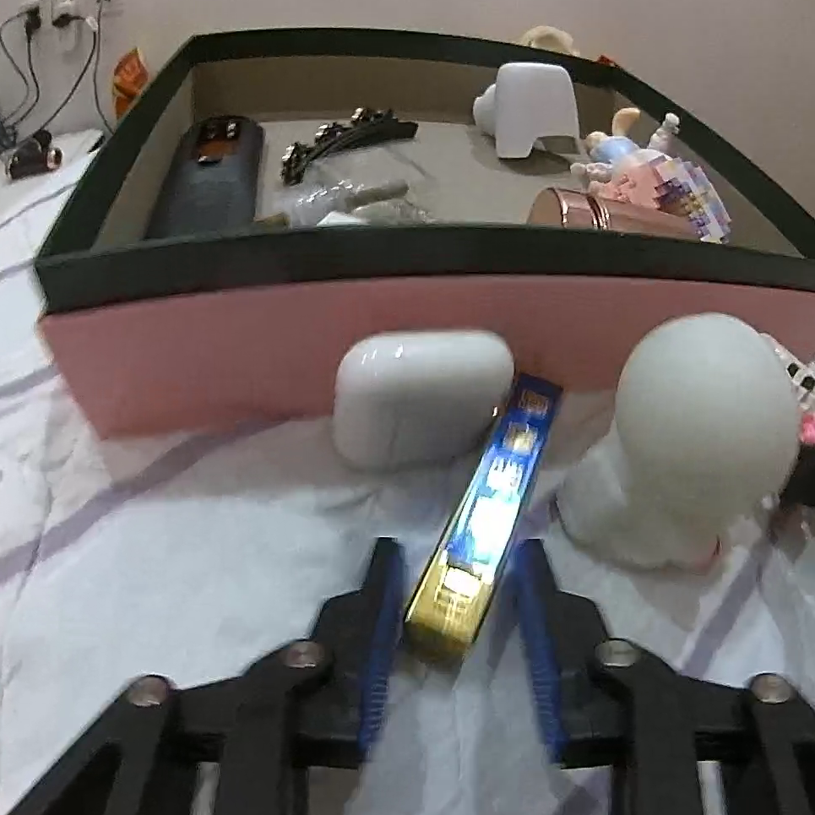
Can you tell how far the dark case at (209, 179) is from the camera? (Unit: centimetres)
approx. 17.7 cm
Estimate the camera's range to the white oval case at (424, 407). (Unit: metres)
approx. 0.116 m
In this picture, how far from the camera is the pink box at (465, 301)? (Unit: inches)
approx. 4.8 in
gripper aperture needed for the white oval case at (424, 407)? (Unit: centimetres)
approx. 4.0 cm
